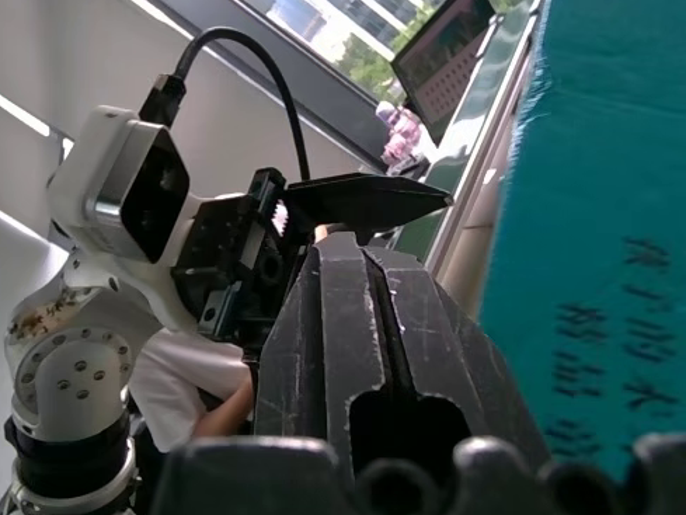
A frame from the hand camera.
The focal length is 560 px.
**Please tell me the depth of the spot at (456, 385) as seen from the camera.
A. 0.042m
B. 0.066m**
B

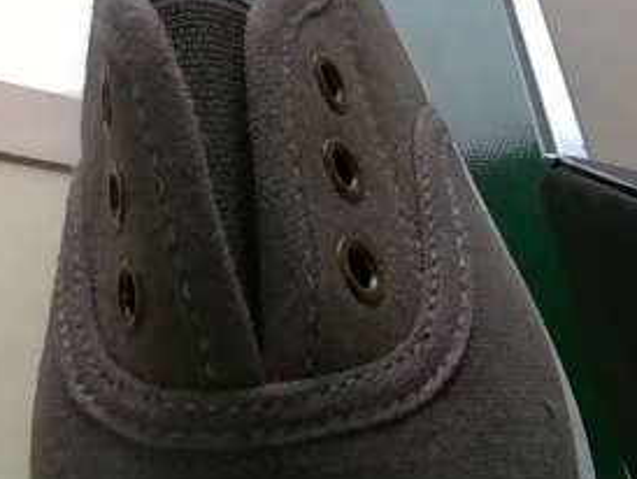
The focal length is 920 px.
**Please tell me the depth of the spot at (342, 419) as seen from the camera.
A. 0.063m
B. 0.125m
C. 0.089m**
C

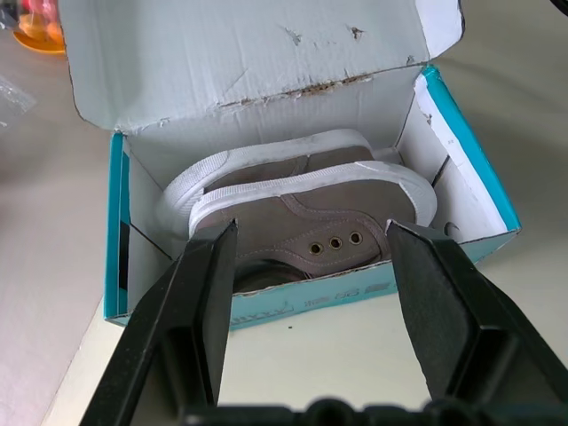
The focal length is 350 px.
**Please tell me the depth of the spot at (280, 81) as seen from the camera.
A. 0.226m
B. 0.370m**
A

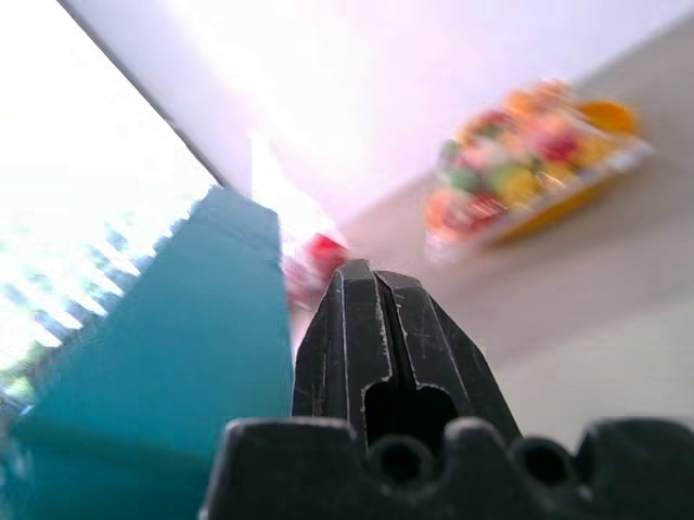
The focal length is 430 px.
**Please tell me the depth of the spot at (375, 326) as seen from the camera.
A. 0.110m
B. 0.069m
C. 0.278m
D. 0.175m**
B

